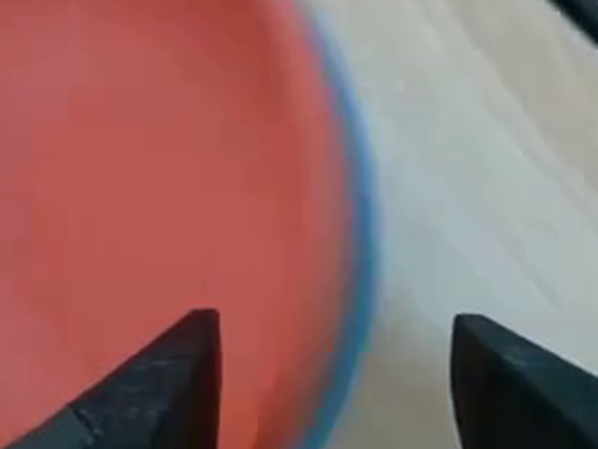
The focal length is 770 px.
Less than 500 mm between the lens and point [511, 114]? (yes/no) yes
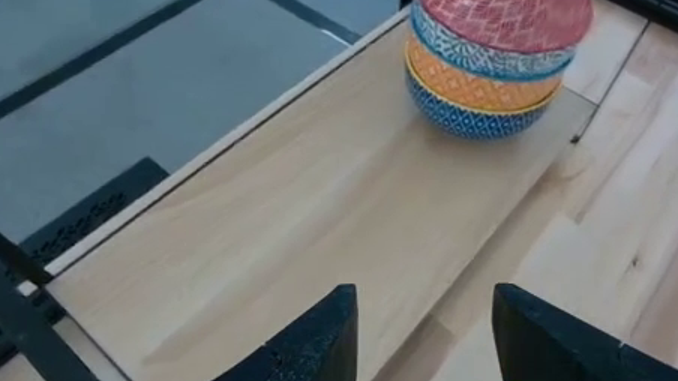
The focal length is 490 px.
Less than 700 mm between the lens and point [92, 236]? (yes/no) yes
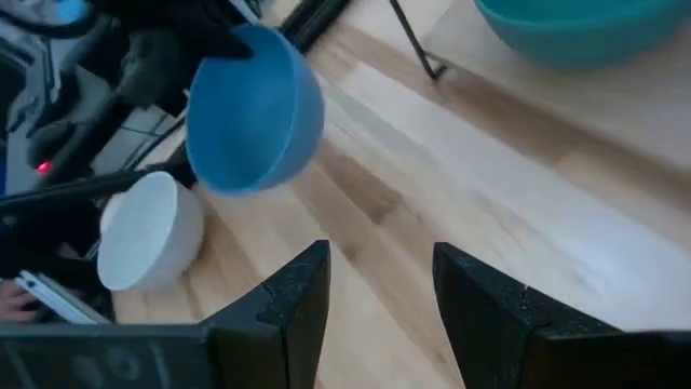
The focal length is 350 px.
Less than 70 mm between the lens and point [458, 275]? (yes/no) no
